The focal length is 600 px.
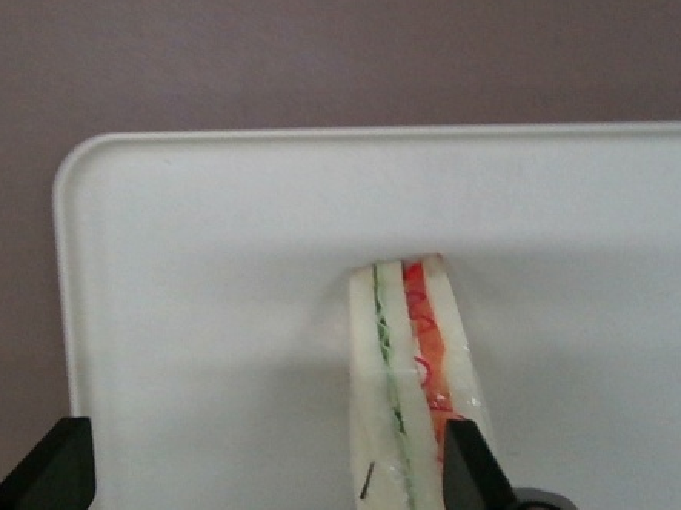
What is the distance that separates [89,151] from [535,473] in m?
0.287

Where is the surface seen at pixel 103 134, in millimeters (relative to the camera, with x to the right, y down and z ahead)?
(-117, -60, 289)

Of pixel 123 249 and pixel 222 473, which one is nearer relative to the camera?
pixel 123 249

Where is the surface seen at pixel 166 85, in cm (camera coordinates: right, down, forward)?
(-8.7, -8.5, 29.2)

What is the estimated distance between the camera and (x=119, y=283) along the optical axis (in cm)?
30.6

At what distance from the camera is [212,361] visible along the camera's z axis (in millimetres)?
314

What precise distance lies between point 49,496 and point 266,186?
19.6cm

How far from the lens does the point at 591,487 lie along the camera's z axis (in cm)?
32.7

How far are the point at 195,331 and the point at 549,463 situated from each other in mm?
201

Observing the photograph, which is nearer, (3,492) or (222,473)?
(3,492)

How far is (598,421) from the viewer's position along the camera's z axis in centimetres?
32.1

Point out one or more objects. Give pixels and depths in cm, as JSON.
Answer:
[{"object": "sandwich", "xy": [408, 398], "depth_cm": 21.1}]

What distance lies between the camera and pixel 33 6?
11.20 inches

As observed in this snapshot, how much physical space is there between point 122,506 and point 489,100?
291 millimetres

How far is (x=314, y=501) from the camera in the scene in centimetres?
32.8

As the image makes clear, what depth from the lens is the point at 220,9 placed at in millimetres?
286

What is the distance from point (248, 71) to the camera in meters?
0.291
